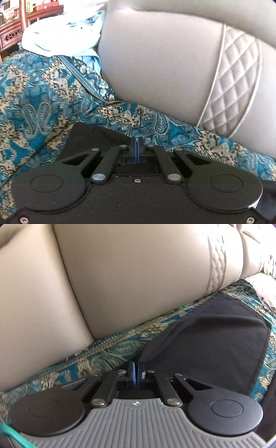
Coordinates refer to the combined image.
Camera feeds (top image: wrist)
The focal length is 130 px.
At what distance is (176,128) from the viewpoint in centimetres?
24.3

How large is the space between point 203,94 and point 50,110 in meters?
0.312

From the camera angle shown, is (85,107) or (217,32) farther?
(85,107)

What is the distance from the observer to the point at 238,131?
195mm

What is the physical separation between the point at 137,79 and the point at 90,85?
4.57 inches

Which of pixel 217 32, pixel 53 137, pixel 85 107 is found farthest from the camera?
pixel 85 107

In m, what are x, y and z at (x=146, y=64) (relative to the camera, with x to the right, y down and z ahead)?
(0.018, -0.092, 0.257)

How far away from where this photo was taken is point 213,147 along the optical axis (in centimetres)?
20.7

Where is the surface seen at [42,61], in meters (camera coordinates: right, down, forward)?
(-0.242, -0.122, 0.246)

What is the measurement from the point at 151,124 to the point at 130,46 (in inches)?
7.05

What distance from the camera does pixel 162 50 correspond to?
0.752 ft

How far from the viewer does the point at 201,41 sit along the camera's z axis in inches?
7.27

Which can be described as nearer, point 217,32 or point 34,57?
point 217,32

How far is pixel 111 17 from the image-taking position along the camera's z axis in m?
0.288

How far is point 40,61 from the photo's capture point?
0.798 feet

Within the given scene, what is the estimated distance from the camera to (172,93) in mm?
246

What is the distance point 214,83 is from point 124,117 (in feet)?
0.653

